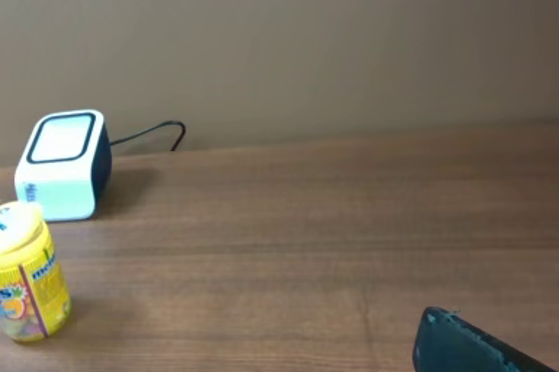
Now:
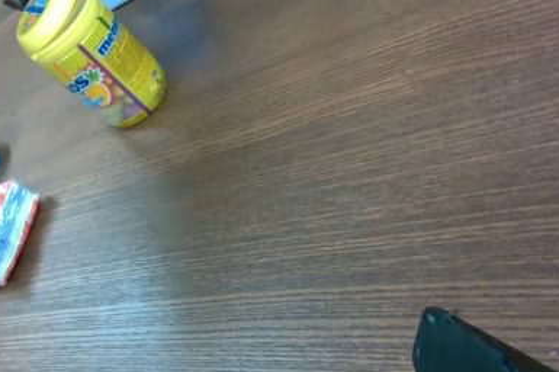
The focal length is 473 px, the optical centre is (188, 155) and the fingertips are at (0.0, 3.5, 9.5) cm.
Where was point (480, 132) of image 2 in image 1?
out of view
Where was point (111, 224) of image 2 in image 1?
out of view
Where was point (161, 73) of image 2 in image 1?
[69, 305]
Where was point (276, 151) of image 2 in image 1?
out of view
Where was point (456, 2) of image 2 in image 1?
[298, 343]
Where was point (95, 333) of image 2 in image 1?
out of view
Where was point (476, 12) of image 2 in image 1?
[308, 356]
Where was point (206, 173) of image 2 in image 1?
out of view
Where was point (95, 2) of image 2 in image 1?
[46, 235]
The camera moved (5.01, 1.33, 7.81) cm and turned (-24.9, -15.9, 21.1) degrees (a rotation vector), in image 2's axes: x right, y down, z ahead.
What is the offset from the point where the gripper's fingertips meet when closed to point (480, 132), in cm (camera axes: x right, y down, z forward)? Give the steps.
Match in image 1: out of view, so can't triangulate
Estimated depth ≈ 18.2 cm
Right of the camera ≈ 11.4 cm
Down from the camera ≈ -0.9 cm
Offset = (right, down, depth) − fingertips = (11.4, -0.9, 18.2) − (0.0, 3.5, 9.5) = (11.4, -4.4, 8.7) cm
Is that point where the fingertips would close? no
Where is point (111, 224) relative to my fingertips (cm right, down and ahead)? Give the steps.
Match in image 1: out of view, so can't triangulate
Estimated depth ≈ 28.7 cm
Right of the camera = (x − centre x) × depth ÷ focal length = (111 − 188) × 28.7 ÷ 473 = -4.7 cm
Down from the camera = (y − centre y) × depth ÷ focal length = (224 − 155) × 28.7 ÷ 473 = 4.2 cm
Offset = (right, down, depth) − fingertips = (-4.7, 4.2, 28.7) − (0.0, 3.5, 9.5) = (-4.7, 0.7, 19.2) cm
Is that point where the fingertips would close? no
